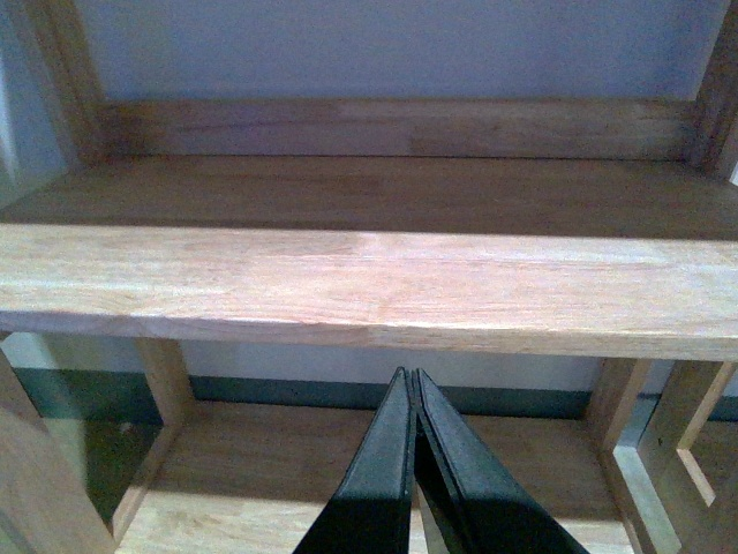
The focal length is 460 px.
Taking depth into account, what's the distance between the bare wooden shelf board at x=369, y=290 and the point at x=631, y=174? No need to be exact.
318 millimetres
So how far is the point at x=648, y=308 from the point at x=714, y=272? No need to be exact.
73 millimetres
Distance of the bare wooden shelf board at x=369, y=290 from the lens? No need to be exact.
274 millimetres
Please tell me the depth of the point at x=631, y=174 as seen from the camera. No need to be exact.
437 millimetres
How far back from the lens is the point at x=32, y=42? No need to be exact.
430 millimetres
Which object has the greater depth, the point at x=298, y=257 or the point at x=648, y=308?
the point at x=298, y=257
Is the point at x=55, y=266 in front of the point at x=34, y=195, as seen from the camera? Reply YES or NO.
YES
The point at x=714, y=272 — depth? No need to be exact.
289 millimetres
